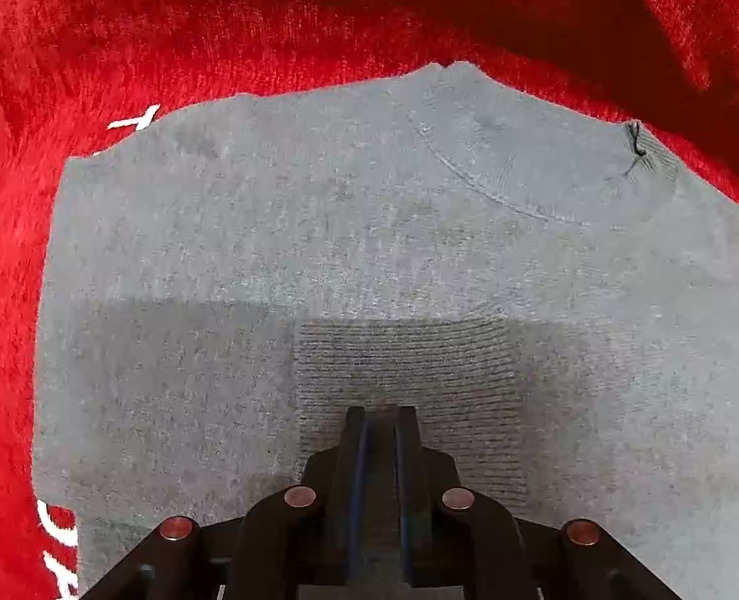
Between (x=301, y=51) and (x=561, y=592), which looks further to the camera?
(x=301, y=51)

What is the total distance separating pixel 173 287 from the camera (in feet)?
0.477

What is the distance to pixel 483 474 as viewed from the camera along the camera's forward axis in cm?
13.0

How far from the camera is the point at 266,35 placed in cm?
18.5

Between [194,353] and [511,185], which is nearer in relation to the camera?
[194,353]

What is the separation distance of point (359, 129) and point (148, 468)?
0.171m

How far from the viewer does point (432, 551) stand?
6.7cm

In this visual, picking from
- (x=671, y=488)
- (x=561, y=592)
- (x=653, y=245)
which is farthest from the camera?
(x=653, y=245)

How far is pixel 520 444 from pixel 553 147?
0.157 meters

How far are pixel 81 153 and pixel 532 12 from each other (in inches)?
10.46

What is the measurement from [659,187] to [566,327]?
0.442 feet

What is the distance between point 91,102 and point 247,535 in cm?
27.9

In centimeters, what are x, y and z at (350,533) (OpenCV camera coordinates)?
(-0.4, 4.7, 7.1)

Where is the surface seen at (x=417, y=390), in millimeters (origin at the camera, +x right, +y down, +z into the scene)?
(17, 32, 139)

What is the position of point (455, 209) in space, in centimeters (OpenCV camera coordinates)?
(3.7, -3.9, 16.9)

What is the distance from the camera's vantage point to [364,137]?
0.178 metres

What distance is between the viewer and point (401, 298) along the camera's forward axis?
151 millimetres

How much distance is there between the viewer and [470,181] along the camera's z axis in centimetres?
17.6

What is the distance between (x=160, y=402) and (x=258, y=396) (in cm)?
3.8

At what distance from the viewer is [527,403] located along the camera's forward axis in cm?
14.0

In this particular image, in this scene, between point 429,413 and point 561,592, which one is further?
point 429,413

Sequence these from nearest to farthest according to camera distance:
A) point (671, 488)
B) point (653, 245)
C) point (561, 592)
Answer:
point (561, 592)
point (671, 488)
point (653, 245)

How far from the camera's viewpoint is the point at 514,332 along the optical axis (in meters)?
0.150
